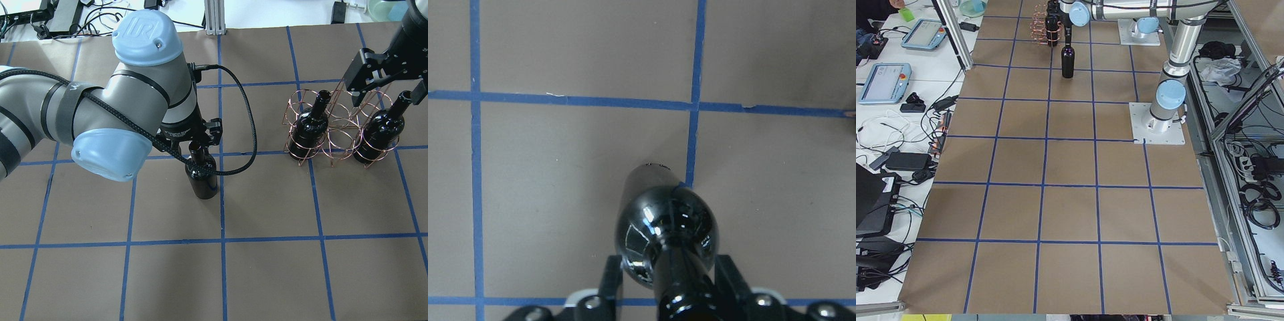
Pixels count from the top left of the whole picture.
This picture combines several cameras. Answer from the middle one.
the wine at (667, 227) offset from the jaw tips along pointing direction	0.03m
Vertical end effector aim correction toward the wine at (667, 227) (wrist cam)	up
